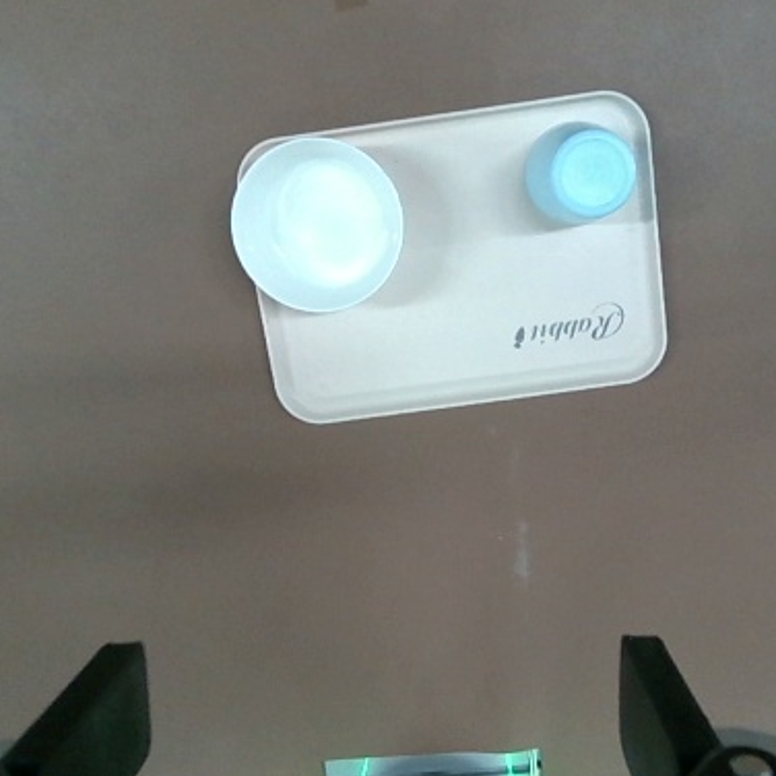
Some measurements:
Operator: From the tips of the fingers, how far is it to the light blue cup at (580, 168)?
[A] 0.41 m
[B] 0.82 m
Robot: A
